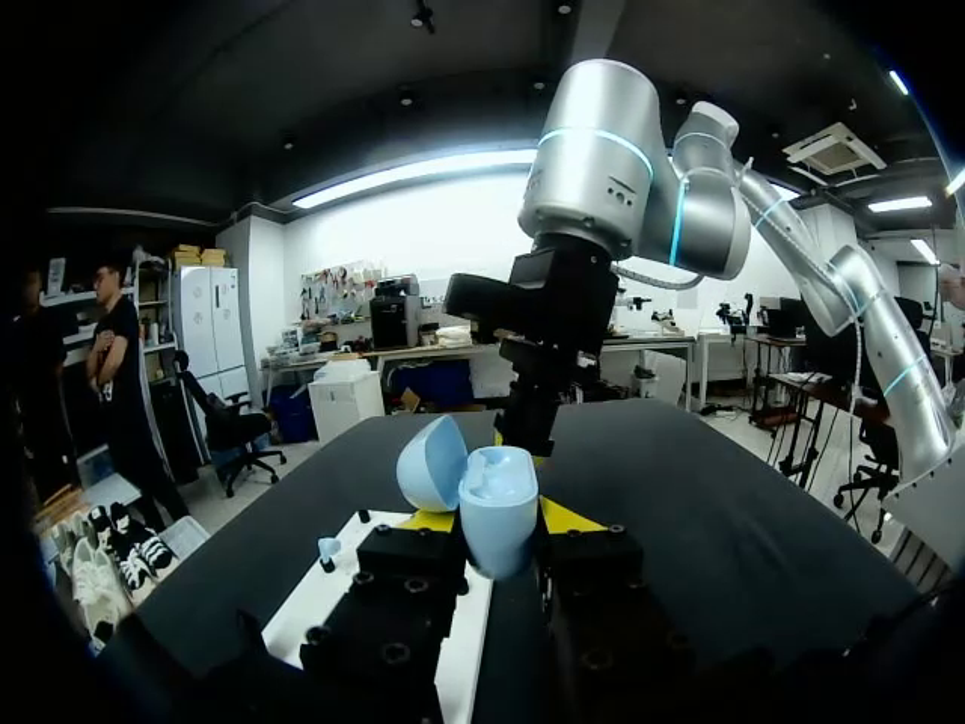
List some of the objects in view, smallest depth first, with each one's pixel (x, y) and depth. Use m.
- small light blue object: [430, 468]; 0.097 m
- small light blue object: [498, 490]; 0.098 m
- small light blue object: [329, 546]; 0.201 m
- white box: [336, 406]; 2.042 m
- blue storage bin: [290, 404]; 2.513 m
- black coffee machine: [395, 305]; 2.567 m
- blue storage bin: [445, 383]; 2.750 m

